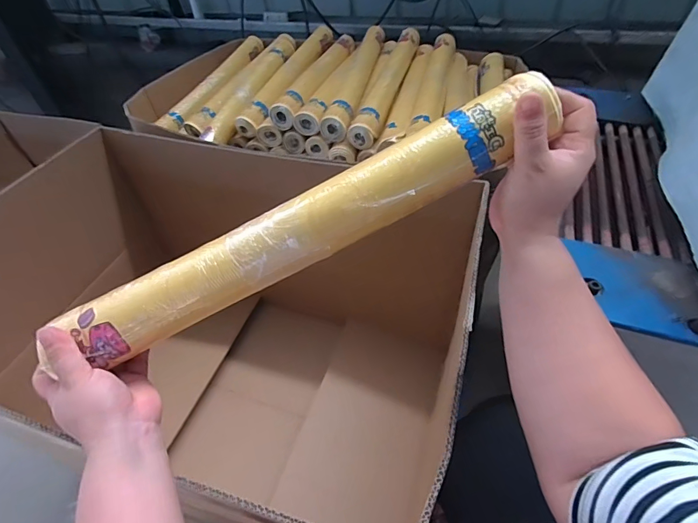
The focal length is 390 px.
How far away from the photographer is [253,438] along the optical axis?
1.017 m

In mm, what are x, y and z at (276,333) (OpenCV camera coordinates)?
(-225, 222, 1206)

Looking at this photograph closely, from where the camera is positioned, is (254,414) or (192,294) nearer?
(192,294)

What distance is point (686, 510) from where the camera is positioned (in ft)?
0.759

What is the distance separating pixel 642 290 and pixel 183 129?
3.507 ft

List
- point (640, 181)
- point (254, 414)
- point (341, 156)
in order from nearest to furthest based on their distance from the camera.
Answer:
point (640, 181) → point (341, 156) → point (254, 414)

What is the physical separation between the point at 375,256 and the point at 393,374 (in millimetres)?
360

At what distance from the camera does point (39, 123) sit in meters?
1.576

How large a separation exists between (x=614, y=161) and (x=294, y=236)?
685mm

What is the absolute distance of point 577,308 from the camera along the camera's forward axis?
321 mm

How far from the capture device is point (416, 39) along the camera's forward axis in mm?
1157

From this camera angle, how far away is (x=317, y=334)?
46.65 inches

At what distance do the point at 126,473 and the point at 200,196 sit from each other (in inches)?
36.70

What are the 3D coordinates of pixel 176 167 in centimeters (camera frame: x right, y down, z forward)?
(-47.7, -26.2, 108.5)

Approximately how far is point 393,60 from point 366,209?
91.6cm

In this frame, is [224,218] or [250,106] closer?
[250,106]

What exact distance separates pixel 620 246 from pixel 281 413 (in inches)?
34.38

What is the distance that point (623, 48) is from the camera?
1.465 meters

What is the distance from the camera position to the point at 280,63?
112.5cm

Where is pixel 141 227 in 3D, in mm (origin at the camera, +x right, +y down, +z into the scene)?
(-589, -97, 1112)

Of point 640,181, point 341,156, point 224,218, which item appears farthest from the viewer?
point 224,218

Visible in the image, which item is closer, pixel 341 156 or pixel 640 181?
pixel 640 181

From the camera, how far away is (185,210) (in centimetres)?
114.6
